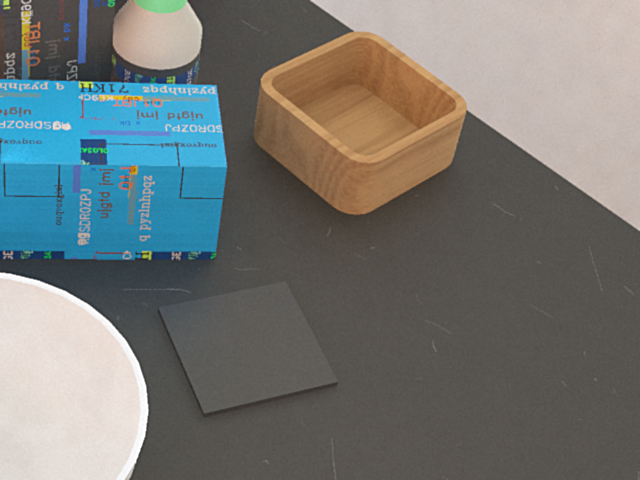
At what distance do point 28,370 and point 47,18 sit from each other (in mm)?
202

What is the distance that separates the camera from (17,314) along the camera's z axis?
0.675 metres

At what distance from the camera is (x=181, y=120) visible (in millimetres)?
748

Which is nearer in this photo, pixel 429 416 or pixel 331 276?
pixel 429 416

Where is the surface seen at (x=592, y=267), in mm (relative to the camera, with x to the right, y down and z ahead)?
(159, 16, 817)

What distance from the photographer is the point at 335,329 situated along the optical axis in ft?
2.473

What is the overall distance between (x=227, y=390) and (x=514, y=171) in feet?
0.855

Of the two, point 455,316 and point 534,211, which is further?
point 534,211

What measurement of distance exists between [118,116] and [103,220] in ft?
0.183

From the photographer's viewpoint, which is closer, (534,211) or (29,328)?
(29,328)

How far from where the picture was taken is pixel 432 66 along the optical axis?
126.1cm

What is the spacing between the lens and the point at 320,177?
0.819 meters

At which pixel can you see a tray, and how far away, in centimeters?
[362,116], 88.0 centimeters

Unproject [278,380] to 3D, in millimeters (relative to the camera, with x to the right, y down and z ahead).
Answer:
(-21, 72, 718)

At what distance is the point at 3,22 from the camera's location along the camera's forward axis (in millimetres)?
754

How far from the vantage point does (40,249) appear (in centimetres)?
75.3

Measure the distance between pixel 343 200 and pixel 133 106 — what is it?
0.139 m

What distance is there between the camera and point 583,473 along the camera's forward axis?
709 millimetres
